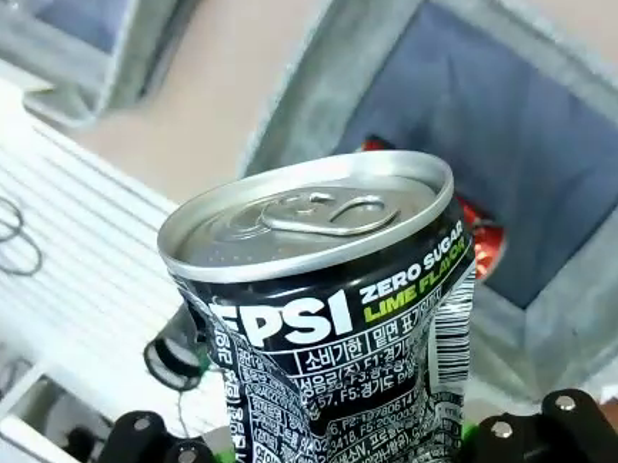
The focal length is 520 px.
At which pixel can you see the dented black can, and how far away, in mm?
(328, 344), 97 mm

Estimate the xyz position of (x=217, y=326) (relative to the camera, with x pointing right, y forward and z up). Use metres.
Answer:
(-0.018, 0.103, -0.019)

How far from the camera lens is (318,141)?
0.385 m

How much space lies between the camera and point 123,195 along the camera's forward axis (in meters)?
0.636

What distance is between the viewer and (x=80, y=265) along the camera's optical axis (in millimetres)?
703

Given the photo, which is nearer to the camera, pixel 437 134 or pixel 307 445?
pixel 307 445

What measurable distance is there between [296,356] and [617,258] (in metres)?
0.336

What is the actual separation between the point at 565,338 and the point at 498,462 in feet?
1.054

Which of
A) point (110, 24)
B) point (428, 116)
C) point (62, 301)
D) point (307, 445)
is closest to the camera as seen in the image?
point (307, 445)

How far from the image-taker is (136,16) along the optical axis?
0.998 ft

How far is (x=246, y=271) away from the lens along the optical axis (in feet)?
0.314

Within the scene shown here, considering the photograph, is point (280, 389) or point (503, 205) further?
point (503, 205)

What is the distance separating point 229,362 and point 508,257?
1.084 ft

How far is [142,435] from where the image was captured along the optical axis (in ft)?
0.364

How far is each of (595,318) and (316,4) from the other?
1.024 feet

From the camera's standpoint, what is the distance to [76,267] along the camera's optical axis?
70.5cm

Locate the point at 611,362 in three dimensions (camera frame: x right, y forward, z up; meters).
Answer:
(0.203, 0.305, -0.088)

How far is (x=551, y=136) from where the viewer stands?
342 mm
